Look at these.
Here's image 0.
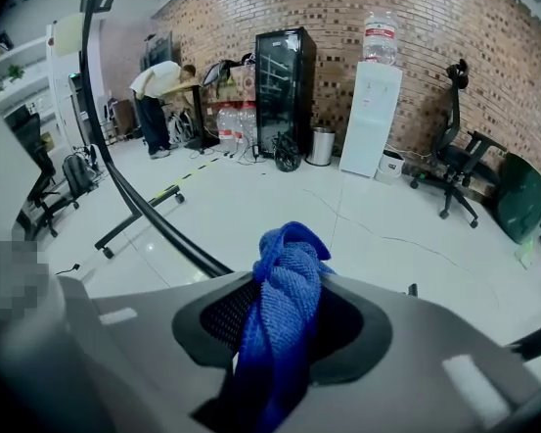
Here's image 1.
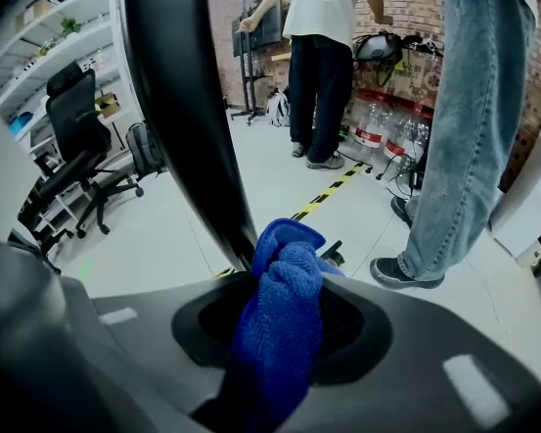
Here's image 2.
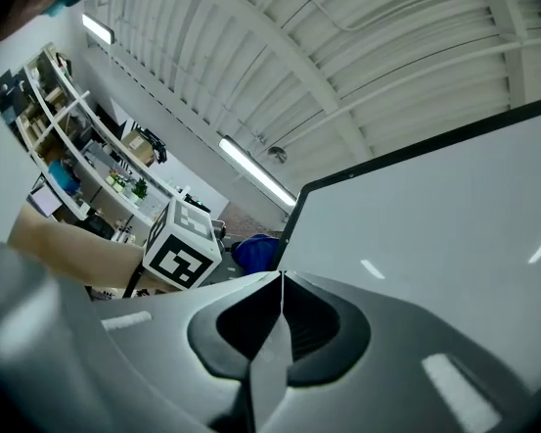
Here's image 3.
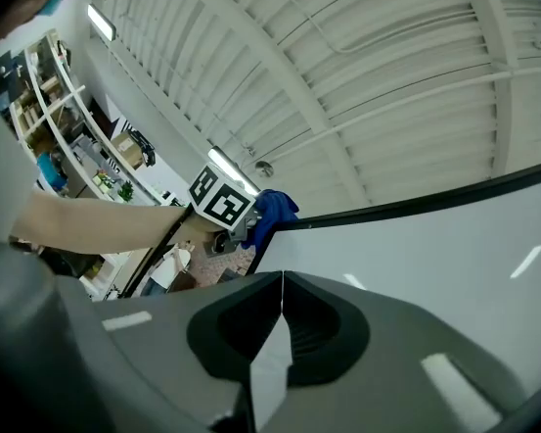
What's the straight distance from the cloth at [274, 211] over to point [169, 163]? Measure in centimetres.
258

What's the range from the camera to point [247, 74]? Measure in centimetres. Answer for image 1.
136

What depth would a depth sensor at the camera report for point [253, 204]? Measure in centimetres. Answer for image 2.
271

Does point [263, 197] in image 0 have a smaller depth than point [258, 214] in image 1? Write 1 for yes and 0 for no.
0

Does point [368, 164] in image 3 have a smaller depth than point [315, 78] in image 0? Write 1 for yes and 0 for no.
0

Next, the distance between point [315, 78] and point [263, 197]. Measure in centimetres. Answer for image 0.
113

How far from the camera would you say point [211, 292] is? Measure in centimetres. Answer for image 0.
7

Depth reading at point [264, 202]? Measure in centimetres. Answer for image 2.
278

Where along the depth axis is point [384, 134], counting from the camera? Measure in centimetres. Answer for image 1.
65

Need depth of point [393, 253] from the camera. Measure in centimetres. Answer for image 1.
45

